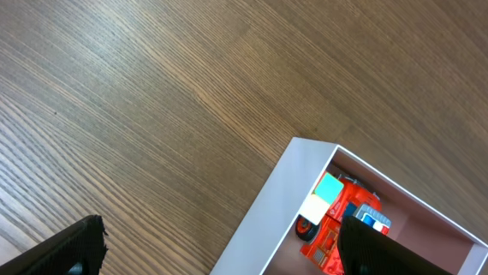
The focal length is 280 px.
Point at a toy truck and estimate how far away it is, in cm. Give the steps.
Location: (356, 203)
Edge pixels: (307, 257), (367, 190)
Apparent size = sqrt((367 - 307)**2 + (257 - 190)**2) = 90 px
Actual size ~ 9.7 cm
Distance from the camera = focal length * actual size / apparent size = 280 * 9.7 / 90 = 30.2 cm
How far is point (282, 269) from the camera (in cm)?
32.3
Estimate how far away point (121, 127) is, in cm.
28.9
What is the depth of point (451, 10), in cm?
34.8
